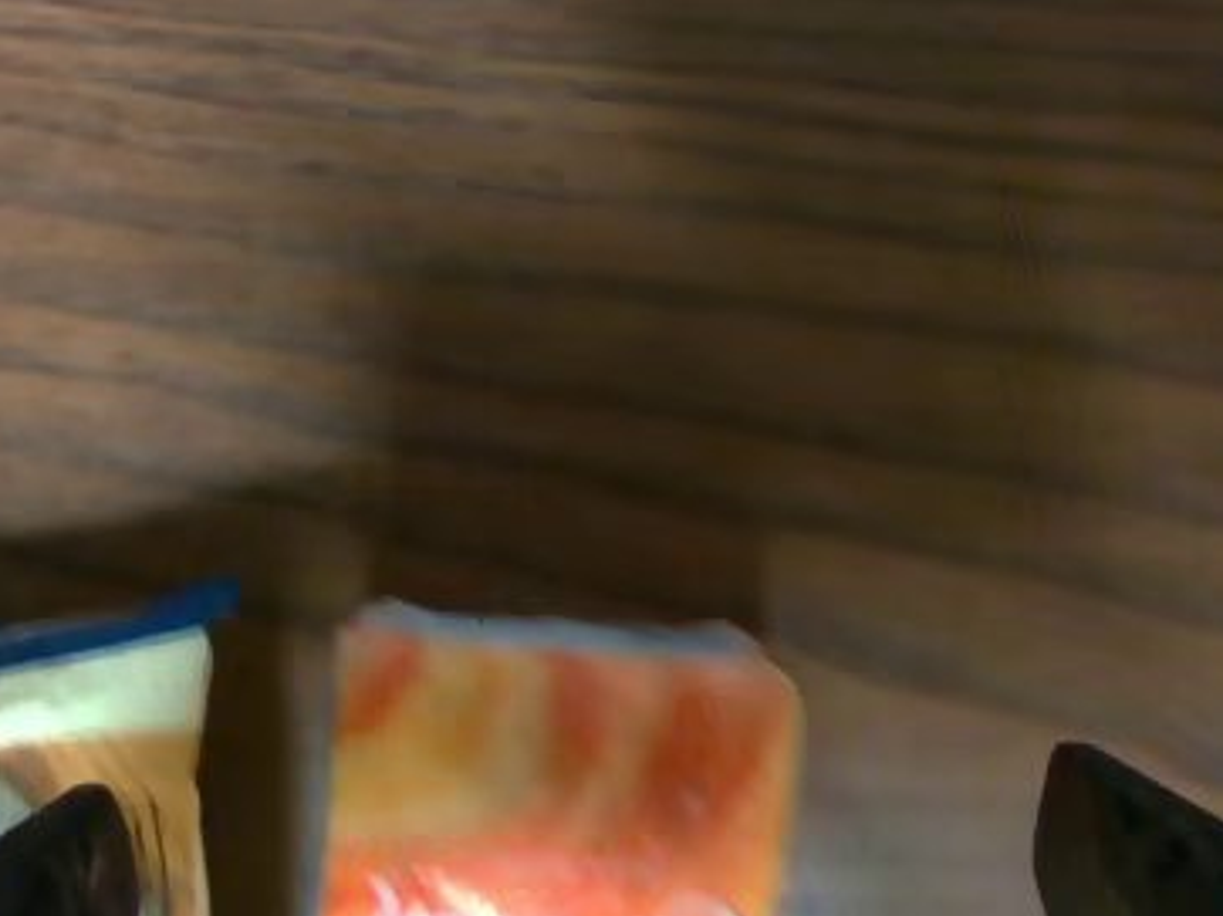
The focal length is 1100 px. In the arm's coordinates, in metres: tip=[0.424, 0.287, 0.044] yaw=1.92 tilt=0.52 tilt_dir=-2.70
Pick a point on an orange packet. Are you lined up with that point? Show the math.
Orange packet: at (559, 752)
Where the gripper would land: (563, 815)
Error right in the picture ~ -0.001 m
Error up in the picture ~ 0.007 m
Picture right, in the arm's axes = (cos(yaw), sin(yaw)) = (cos(1.92), sin(1.92)) = (-0.342, 0.940)
Picture up, in the arm's axes = (-sin(yaw), cos(yaw)) = (-0.940, -0.342)
Move = error right * picture right + error up * picture up = -0.001 * (-0.342, 0.940) + 0.007 * (-0.940, -0.342) = (-0.006, -0.003) m
Goal = tip + move = (0.424, 0.287) + (-0.006, -0.003) = (0.418, 0.284) m
Length of the move = sqrt((-0.006)**2 + (-0.003)**2) = 0.007 m
Lined up (within 0.02 m)? 0.007 < 0.02, so yes
